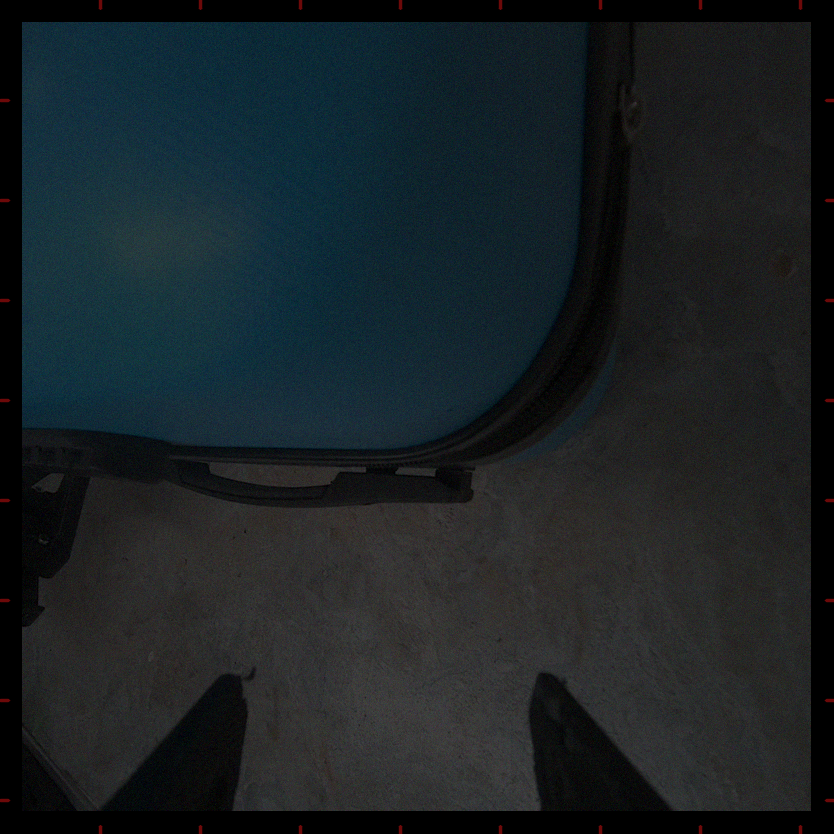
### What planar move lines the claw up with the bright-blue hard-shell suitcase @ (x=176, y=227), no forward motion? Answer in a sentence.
Getting the TCP in line with the bright-blue hard-shell suitcase @ (x=176, y=227) takes 1.1 inches to the left and 3.3 inches up.

